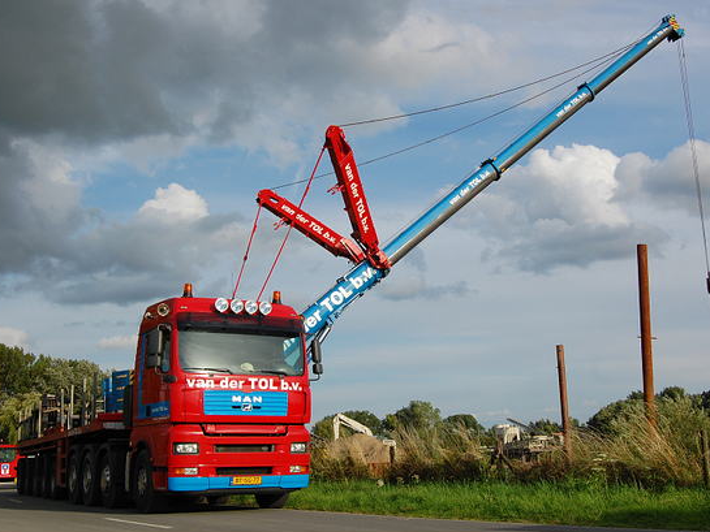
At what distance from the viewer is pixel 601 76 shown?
24.0m

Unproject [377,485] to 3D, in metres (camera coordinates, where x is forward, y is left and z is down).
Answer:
(17.30, -0.51, 5.08)

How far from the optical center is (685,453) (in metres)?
13.3

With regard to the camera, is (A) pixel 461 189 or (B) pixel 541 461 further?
(A) pixel 461 189

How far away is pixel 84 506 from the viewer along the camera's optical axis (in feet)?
52.5

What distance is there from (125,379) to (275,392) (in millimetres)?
4288

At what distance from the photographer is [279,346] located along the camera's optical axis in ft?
44.5

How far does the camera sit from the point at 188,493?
12446mm

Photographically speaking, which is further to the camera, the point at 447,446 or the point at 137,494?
the point at 447,446

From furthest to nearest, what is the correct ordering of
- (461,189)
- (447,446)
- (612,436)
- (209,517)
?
1. (461,189)
2. (447,446)
3. (612,436)
4. (209,517)

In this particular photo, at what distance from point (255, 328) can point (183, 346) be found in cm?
132

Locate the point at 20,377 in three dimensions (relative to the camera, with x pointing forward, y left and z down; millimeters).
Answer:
(79588, 35089, 11745)

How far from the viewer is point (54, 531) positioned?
1017 centimetres

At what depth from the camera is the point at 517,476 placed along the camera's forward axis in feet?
51.1

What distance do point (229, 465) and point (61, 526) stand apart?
276 cm

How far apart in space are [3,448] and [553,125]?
101 ft

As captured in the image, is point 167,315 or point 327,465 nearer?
point 167,315

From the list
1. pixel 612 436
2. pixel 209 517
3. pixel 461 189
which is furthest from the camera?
pixel 461 189

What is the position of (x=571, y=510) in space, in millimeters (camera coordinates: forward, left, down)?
(11240, -3267, 3700)

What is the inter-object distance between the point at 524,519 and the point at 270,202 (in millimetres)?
11164

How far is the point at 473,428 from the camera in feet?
58.3

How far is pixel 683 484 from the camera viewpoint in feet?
42.1

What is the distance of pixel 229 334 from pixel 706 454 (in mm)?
8375
